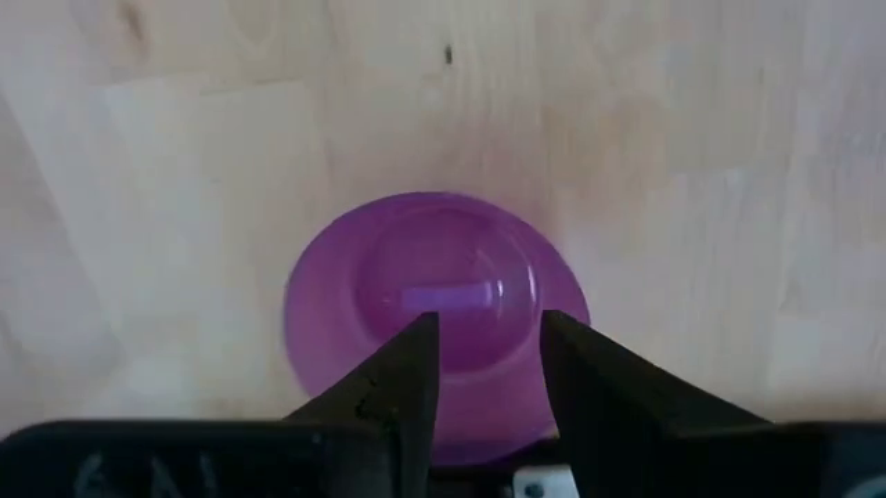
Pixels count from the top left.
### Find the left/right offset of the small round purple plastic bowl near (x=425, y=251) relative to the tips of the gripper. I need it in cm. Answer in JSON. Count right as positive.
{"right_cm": -1.9}

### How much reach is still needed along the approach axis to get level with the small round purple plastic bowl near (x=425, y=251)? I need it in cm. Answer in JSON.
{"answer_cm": 8.7}

